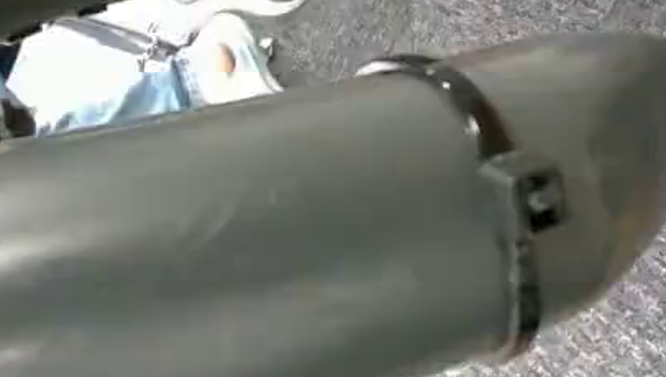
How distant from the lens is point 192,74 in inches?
49.99

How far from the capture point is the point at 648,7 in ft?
2.29

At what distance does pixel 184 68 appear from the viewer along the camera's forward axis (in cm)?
127.7

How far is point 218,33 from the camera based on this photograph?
1.24m

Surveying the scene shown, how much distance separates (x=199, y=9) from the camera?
4.327 feet

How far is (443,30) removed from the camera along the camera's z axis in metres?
0.95

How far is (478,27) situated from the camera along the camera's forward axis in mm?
895
